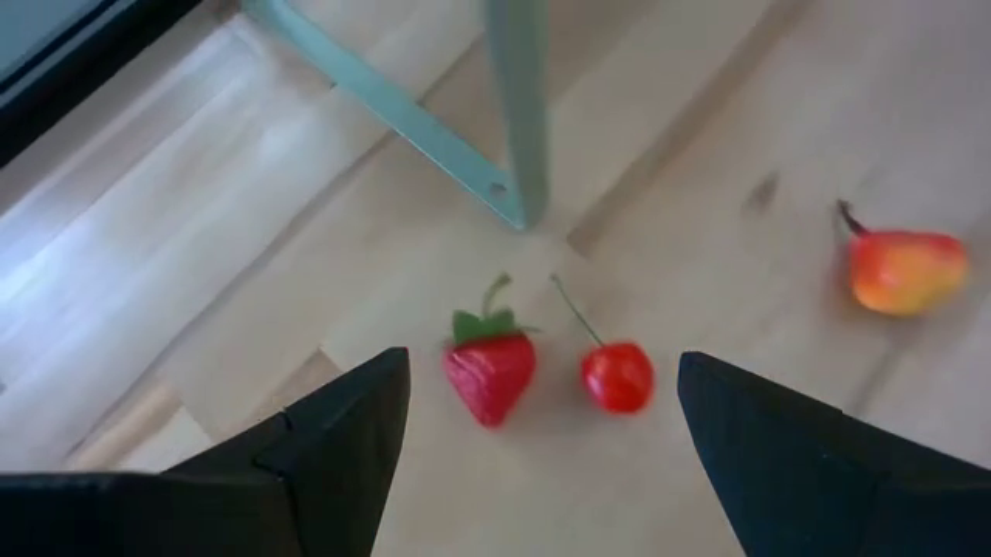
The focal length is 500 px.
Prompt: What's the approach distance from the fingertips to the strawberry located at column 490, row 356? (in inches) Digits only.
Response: 1.8

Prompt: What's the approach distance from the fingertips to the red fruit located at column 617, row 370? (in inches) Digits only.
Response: 1.9

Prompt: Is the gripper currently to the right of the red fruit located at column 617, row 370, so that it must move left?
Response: no

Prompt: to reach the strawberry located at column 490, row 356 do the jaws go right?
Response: no

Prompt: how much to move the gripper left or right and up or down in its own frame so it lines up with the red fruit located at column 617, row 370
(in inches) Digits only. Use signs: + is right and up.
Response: [1.1, -1.1]

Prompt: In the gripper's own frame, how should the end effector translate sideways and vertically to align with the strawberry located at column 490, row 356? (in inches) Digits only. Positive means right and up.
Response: [-0.5, -0.9]

